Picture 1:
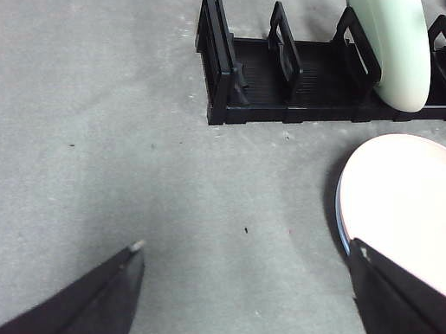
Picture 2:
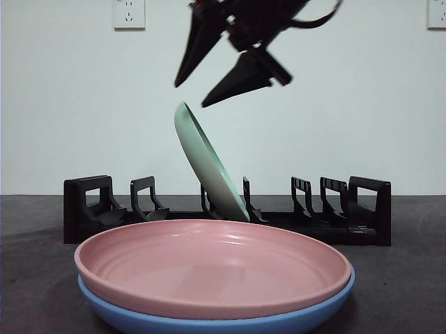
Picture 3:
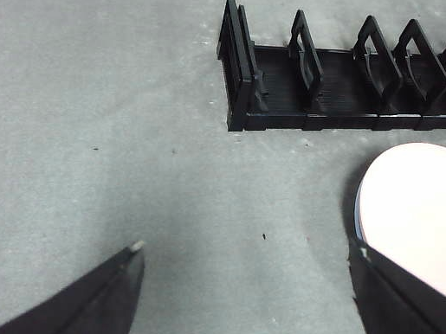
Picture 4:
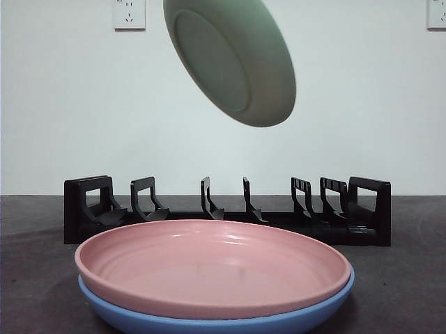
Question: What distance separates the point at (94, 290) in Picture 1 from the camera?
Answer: 94 mm.

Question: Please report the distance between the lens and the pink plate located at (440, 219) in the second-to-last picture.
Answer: 400 mm.

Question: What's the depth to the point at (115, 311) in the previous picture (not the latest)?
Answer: 104 mm.

